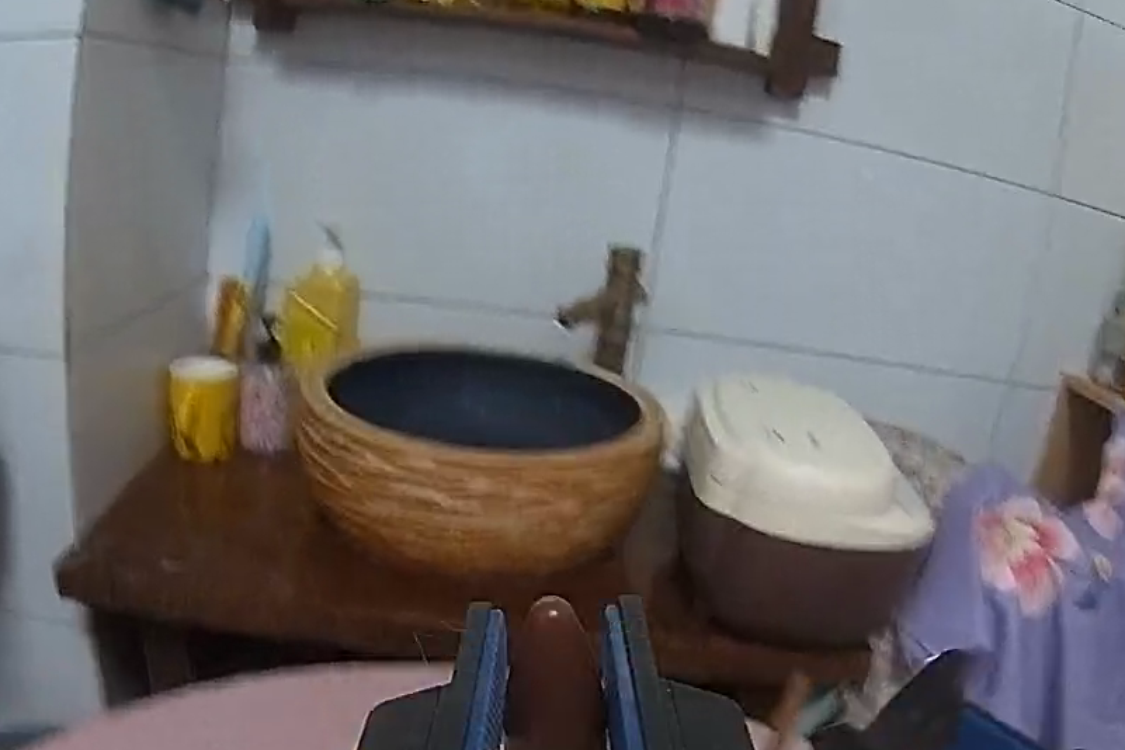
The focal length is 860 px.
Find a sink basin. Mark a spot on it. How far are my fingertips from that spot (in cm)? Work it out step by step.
Where the fingertips would meet: at (553, 629), depth ≈ 13.1 cm
Sink basin: at (440, 455), depth ≈ 72.3 cm
Forward = object depth − fingertip depth = 72.3 − 13.1 = 59.2 cm
Right of the fingertips ≈ -9.6 cm
Down from the fingertips ≈ 0.8 cm
Distance = √(forward² + right² + down²) = √(59.2² + (-9.6)² + 0.8²) = 60.0 cm
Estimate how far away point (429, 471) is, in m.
0.726
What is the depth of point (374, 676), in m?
0.643
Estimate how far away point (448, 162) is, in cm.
106.0
